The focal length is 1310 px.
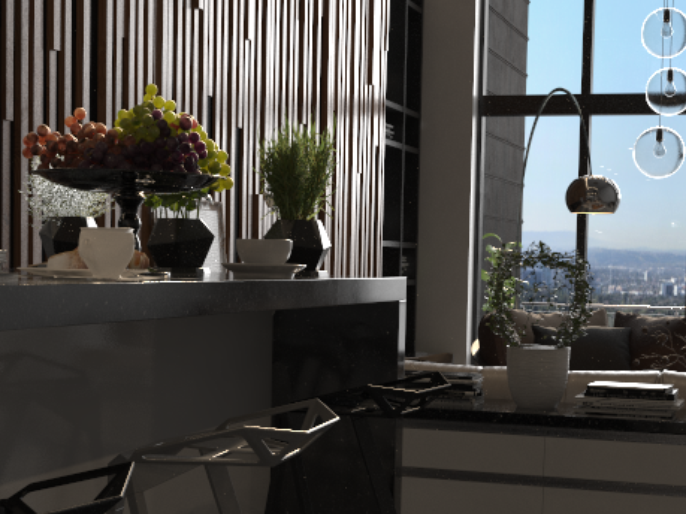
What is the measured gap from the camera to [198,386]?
8.47ft

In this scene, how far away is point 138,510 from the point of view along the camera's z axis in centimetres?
168

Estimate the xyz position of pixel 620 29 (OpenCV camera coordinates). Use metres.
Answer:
(2.16, -1.77, 10.24)

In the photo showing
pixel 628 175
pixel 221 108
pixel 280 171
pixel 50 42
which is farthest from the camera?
pixel 628 175

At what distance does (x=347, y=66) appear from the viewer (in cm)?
826

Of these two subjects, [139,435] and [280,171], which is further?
[280,171]

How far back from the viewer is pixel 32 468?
2.03 metres

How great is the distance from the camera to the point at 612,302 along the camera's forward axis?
10.2 m

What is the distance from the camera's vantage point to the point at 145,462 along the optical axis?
5.55ft

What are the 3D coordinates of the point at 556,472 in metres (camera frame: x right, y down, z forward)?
(0.70, 0.70, 4.20)

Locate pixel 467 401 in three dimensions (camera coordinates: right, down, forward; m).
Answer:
(0.42, 0.49, 4.43)

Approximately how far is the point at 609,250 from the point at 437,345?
1.55 m

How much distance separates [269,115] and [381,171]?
2039mm

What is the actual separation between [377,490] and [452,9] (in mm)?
8252

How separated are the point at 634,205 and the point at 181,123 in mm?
8122

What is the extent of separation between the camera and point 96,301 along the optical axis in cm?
162

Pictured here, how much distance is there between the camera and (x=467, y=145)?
10362mm

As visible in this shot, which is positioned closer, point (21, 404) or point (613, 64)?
point (21, 404)

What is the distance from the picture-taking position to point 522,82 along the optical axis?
34.4 feet

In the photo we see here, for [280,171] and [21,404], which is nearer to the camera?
[21,404]

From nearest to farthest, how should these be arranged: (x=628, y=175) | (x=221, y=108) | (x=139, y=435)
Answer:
(x=139, y=435) → (x=221, y=108) → (x=628, y=175)

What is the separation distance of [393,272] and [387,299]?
7280 millimetres

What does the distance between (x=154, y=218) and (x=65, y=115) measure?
787mm
